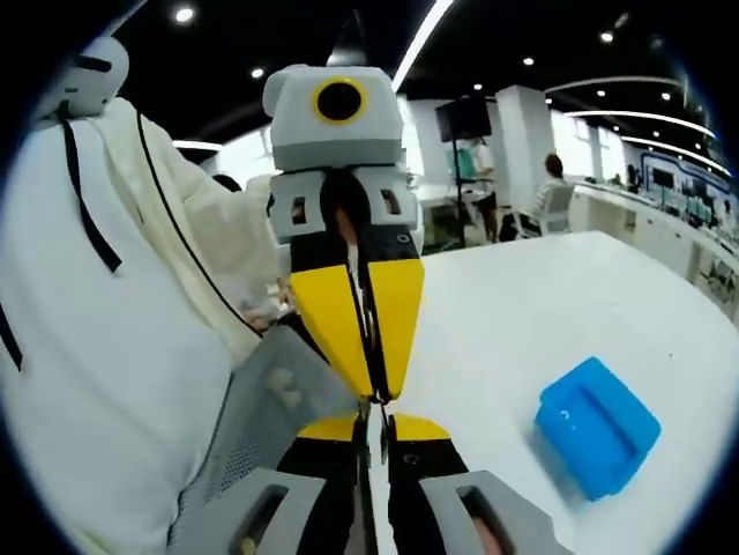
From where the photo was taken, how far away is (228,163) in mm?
3611

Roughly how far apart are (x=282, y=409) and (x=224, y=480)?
109 mm

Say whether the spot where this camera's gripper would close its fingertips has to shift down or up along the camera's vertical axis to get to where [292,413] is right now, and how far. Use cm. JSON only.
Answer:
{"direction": "down", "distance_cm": 6.9}

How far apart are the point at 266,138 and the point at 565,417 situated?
5.010 m

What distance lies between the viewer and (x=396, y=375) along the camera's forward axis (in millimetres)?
73

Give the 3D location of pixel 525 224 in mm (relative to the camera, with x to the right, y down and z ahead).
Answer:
(1353, -640, 1770)

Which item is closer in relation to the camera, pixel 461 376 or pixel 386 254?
pixel 386 254

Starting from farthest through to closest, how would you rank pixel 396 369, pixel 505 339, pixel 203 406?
pixel 505 339 → pixel 203 406 → pixel 396 369

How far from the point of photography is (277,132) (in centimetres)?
10.5

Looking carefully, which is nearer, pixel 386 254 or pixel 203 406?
pixel 386 254

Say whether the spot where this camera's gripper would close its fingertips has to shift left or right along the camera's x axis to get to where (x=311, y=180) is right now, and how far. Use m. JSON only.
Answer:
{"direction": "left", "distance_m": 0.038}

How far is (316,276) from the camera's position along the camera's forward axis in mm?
82

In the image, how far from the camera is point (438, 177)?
3950mm

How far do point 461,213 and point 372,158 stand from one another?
6.294 feet

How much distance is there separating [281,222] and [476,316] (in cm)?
43.7

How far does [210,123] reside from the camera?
2681 mm

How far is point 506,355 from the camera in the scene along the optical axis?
1.135ft

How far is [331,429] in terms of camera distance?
8.5 cm

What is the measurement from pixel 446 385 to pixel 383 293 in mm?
296

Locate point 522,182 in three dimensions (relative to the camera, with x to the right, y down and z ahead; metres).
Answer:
(2.435, -1.870, 3.080)

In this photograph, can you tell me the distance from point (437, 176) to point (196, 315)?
4565 millimetres

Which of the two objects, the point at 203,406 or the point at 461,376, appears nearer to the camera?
the point at 203,406

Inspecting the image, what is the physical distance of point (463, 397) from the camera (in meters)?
0.303

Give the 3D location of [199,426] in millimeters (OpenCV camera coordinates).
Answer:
(-144, 107, 145)

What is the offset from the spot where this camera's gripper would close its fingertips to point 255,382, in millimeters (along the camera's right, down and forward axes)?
(-127, 28, 103)

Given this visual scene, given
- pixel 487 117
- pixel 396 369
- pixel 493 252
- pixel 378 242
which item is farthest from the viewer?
pixel 487 117

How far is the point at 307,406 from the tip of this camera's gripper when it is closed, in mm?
178
